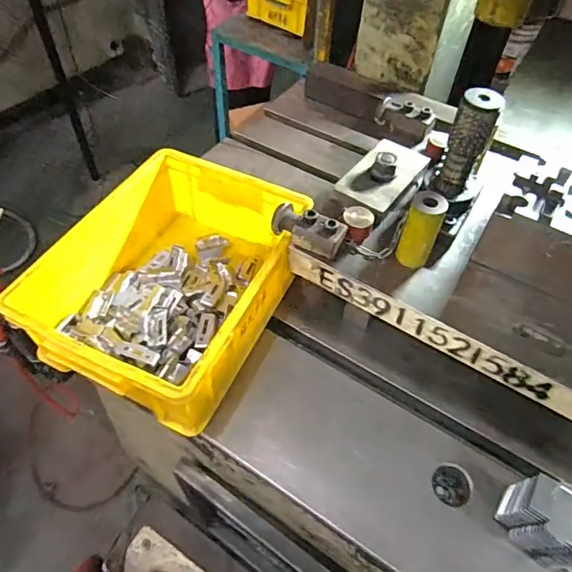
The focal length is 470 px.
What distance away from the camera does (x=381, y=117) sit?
768mm

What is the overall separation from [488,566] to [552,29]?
120.5cm

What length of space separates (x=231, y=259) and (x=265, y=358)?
179mm

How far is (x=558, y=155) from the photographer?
90.6 cm

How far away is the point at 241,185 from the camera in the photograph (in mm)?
676

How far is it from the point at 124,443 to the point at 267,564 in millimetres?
462

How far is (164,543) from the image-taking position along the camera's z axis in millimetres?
632

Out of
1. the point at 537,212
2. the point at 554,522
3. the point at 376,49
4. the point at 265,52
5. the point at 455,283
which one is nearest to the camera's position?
the point at 554,522

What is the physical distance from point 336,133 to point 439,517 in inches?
27.19

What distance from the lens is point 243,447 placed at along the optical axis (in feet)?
1.93

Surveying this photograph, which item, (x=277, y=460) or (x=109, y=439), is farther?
(x=109, y=439)

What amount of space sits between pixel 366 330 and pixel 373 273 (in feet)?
0.43

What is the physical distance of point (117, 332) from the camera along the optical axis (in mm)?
597

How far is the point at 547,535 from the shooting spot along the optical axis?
1.479ft

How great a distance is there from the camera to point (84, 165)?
2.21 metres

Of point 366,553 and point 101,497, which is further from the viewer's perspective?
point 101,497

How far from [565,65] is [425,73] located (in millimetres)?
476

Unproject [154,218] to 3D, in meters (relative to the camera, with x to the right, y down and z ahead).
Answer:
(-0.213, -0.111, 0.761)

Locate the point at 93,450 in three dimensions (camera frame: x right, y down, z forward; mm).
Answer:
(-588, 497, 1487)

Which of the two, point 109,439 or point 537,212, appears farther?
point 109,439

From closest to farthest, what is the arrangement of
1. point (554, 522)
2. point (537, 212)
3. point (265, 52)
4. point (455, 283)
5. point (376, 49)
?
point (554, 522), point (537, 212), point (455, 283), point (376, 49), point (265, 52)

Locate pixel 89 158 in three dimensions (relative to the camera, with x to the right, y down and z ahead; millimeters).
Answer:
(-955, -621, 2267)

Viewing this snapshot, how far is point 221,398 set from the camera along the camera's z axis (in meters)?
0.61
